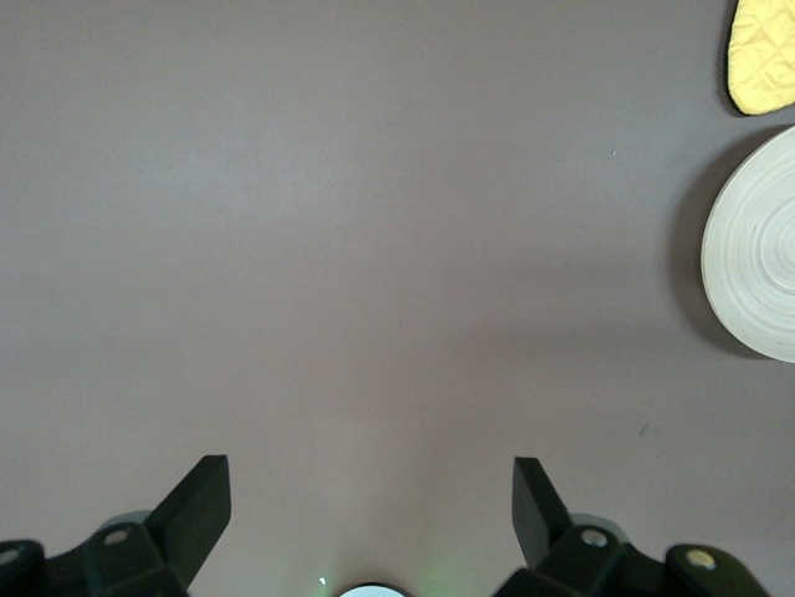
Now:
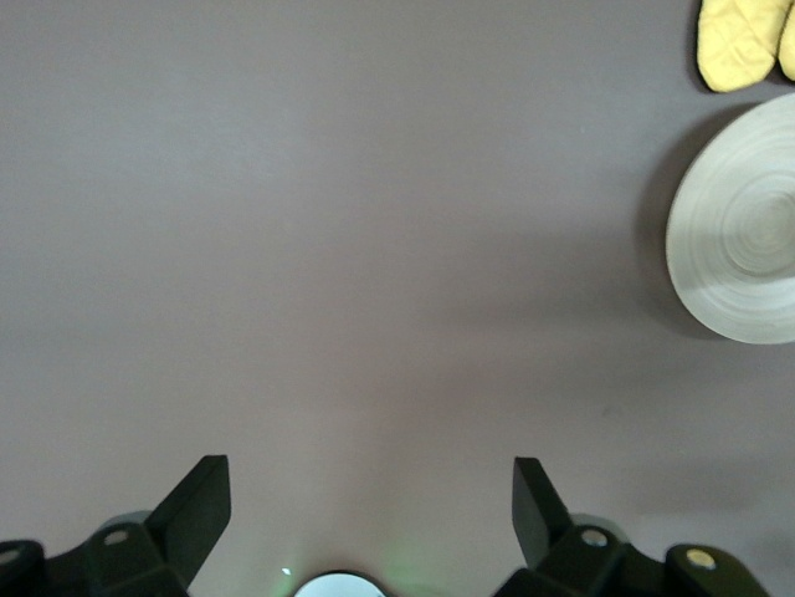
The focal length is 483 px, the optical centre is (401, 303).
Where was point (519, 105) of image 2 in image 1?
[553, 130]
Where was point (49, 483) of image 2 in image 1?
[106, 483]
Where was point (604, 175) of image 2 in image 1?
[637, 196]
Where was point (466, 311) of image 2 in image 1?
[502, 327]
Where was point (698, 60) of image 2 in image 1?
[729, 85]
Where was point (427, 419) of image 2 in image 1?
[463, 433]
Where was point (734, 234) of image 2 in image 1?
[772, 252]
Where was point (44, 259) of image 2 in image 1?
[114, 273]
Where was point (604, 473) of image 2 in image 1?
[642, 494]
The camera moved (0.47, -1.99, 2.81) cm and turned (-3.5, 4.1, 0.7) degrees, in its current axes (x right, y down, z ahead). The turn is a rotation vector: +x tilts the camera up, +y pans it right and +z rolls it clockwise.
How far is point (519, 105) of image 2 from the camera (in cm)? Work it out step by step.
In image 1: (553, 130)
Lens distortion: small
With the camera's turn undone = (553, 130) rotated by (3.5, -4.1, -0.7) degrees = (517, 98)
Disparity in y = 98 − 105 = -7 px, too small to triangulate
Depth ≈ 56.1 cm
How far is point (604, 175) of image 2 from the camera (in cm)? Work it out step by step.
In image 1: (637, 196)
Lens distortion: small
With the camera's turn undone = (637, 196) rotated by (3.5, -4.1, -0.7) degrees = (597, 166)
Disparity in y = 166 − 175 = -9 px, too small to triangulate
Depth ≈ 58.8 cm
